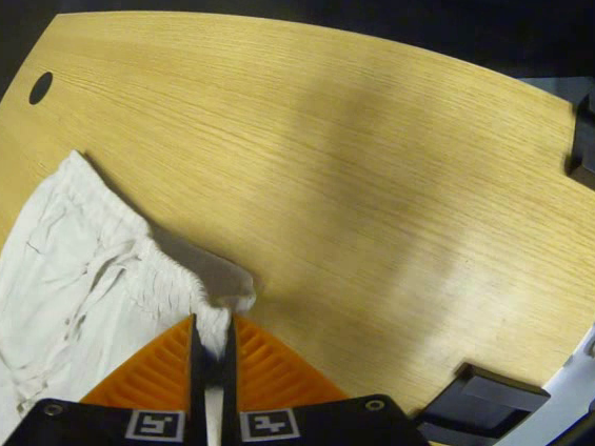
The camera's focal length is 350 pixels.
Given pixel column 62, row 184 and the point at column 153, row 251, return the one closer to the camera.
point at column 153, row 251

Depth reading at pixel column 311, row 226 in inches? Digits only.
7.1

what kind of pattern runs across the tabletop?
streaky wood grain

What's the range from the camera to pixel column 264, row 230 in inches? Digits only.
7.4

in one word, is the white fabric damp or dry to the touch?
unknown

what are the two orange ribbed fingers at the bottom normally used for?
gripping and picking things up

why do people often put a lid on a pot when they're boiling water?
it traps the heat so the water boils faster.

